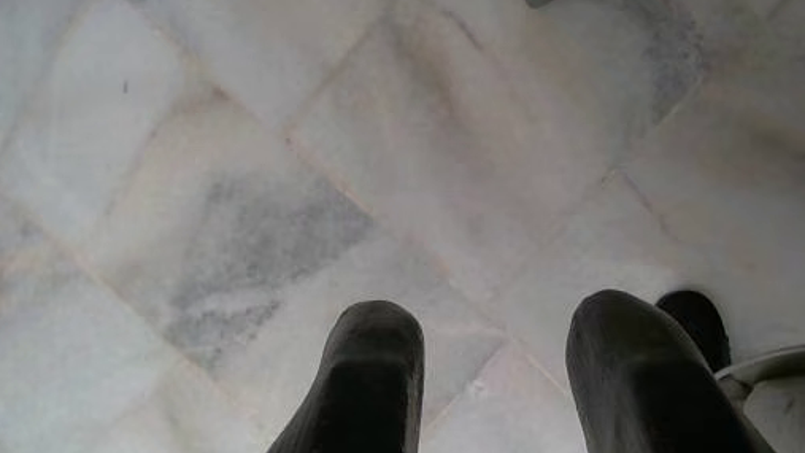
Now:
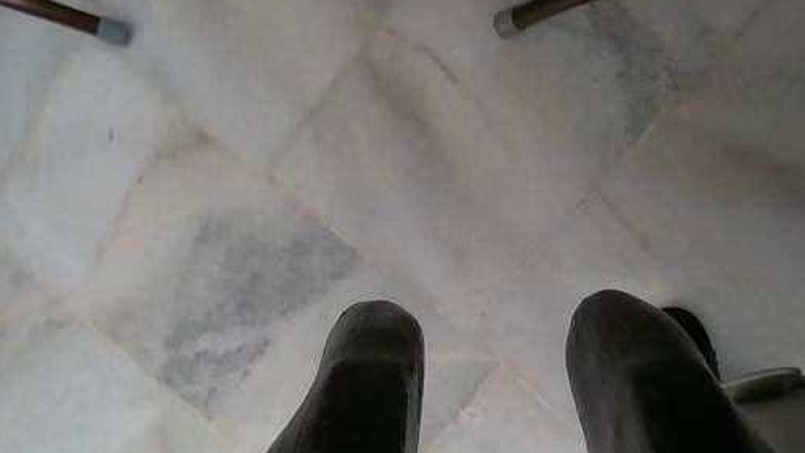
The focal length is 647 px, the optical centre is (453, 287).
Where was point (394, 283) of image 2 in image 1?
[407, 253]
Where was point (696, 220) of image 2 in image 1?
[716, 203]
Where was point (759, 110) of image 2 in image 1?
[788, 94]
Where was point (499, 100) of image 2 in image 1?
[523, 71]
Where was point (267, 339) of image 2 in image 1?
[276, 302]
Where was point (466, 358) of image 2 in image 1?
[476, 331]
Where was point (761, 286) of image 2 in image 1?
[778, 274]
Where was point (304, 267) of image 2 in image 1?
[316, 232]
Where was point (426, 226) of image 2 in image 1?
[442, 196]
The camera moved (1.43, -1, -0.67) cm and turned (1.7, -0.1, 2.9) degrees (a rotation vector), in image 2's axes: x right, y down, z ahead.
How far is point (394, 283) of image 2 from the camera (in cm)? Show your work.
Match in image 1: (407, 253)
Lens distortion: small
Corrected for the turn = (407, 253) rotated by (-1.7, 0.1, -2.9) degrees = (407, 275)
Parallax in x = 407 - 394 = 13 px
Pixels from centre = 407 - 453 = -46 px
Depth = (focal length * move right - pixels from centre * move ahead) / parallax = (647 * 1.43 - (-46) * (-0.67)) / 13 = (925.21 - 30.82) / 13 = 894.39 / 13 = 68.8 cm
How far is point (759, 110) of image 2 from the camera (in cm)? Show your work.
Match in image 1: (788, 94)
Lens distortion: small
Corrected for the turn = (788, 94) rotated by (-1.7, 0.1, -2.9) degrees = (777, 98)
Parallax in x = 777 - 759 = 18 px
Pixels from centre = 777 - 453 = 324 px
Depth = (focal length * move right - pixels from centre * move ahead) / parallax = (647 * 1.43 - 324 * (-0.67)) / 18 = (925.21 - (-217.08)) / 18 = 1142.29 / 18 = 63.5 cm
